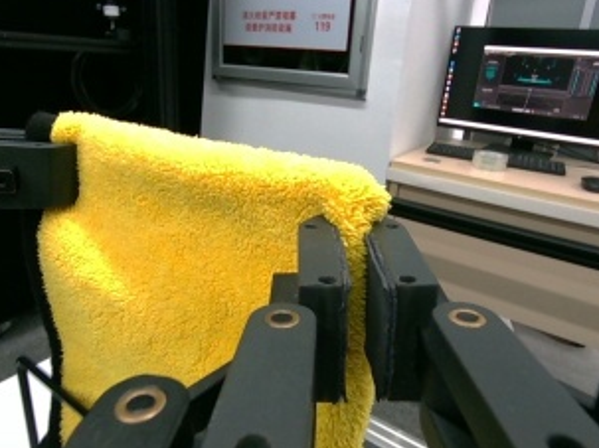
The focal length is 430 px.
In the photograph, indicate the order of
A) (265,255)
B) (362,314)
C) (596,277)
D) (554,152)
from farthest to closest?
(554,152) > (596,277) > (265,255) > (362,314)

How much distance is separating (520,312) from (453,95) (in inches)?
32.62

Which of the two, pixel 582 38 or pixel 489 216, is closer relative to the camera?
pixel 489 216

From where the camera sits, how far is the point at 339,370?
3.12 inches

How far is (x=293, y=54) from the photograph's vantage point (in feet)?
4.686

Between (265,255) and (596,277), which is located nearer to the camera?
(265,255)

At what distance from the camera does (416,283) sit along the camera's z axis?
0.076 meters

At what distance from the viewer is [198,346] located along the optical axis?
5.93 inches

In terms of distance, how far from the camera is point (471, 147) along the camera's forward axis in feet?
5.227

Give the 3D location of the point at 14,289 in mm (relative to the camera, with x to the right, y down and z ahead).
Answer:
(-1008, 231, 1538)

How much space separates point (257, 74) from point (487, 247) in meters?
0.962

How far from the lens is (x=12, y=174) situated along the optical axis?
0.499 feet

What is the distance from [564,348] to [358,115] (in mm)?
1273

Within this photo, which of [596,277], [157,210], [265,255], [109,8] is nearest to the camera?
[265,255]

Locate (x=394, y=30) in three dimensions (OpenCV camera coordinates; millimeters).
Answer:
(275, -560, 1230)

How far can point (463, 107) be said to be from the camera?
1.600 meters

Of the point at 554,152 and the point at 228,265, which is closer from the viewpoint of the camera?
the point at 228,265

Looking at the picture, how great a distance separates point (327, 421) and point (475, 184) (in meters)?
1.238

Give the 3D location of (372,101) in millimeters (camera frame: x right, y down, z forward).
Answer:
(227, -379, 1322)

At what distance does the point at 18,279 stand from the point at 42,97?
0.674m

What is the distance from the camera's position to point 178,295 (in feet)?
0.503

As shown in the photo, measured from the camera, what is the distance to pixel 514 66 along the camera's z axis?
4.793 ft

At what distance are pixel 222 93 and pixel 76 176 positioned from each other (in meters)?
1.565
